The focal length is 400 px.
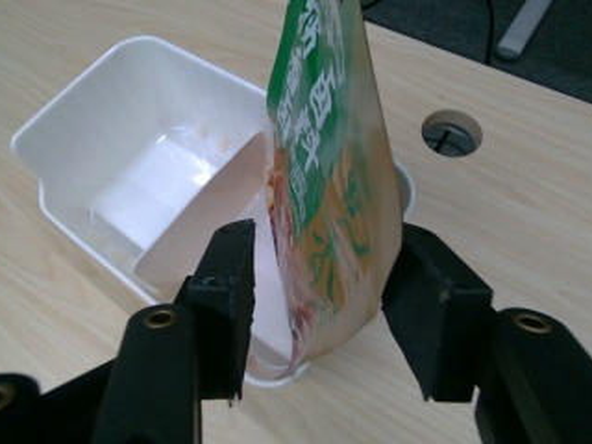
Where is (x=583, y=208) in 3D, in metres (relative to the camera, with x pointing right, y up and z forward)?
(0.216, 0.011, 0.309)

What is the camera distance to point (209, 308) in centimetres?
7.2

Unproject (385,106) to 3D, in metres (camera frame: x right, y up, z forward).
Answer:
(0.080, 0.103, 0.362)

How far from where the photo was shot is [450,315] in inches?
2.77

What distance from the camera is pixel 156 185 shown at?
13.17 inches

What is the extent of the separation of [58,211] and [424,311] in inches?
11.43

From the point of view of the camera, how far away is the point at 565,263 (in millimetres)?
292

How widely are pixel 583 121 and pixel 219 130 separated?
30.4 cm

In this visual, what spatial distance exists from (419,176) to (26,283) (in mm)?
324

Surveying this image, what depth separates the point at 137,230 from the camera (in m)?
0.318

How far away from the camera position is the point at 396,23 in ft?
4.475

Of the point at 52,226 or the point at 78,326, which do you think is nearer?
the point at 78,326

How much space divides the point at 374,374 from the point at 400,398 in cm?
2.1

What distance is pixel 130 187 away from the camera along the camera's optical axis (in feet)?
1.100

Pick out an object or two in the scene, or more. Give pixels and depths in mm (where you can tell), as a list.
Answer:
- green food pouch (330, 176)
- white divided container (82, 139): 291 mm

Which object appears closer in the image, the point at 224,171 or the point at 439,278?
the point at 439,278

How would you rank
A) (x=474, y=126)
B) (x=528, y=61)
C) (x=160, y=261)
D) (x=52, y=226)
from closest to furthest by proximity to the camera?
(x=160, y=261) < (x=52, y=226) < (x=474, y=126) < (x=528, y=61)

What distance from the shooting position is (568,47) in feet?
4.210
